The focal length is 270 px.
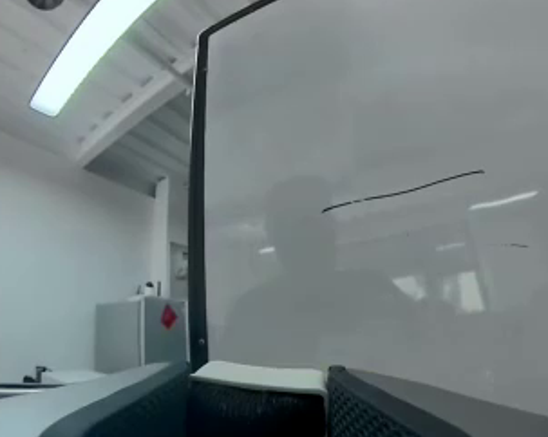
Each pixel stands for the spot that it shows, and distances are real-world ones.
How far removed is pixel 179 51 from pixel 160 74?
0.799 ft

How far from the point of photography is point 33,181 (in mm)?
1913

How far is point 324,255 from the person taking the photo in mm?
212

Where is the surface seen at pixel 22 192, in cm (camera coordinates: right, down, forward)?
(-211.5, -23.7, 180.5)

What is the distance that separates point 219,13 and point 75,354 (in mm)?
2794

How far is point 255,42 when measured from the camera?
13.52 inches

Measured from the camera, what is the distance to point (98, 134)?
213.0 centimetres

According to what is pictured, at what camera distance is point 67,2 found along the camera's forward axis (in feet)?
3.83

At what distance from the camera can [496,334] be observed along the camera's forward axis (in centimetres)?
14.4

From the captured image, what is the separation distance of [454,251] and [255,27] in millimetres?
387

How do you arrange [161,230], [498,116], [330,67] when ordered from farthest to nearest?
[161,230]
[330,67]
[498,116]

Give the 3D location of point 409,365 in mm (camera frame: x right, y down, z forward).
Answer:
(92, 99, 161)

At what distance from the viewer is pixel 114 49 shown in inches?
62.44

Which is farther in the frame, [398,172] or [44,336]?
[44,336]

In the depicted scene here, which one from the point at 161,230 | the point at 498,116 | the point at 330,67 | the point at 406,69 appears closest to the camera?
the point at 498,116

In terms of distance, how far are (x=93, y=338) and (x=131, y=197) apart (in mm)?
1542

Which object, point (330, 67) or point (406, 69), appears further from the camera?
point (330, 67)

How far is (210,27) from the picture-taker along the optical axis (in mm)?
413

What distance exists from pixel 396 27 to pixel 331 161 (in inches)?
7.17

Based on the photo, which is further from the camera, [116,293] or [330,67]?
[116,293]

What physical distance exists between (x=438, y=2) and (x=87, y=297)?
2.76 metres

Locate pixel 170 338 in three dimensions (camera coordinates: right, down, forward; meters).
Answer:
(-0.833, 0.976, 2.021)

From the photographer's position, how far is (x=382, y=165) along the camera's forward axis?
0.707 ft
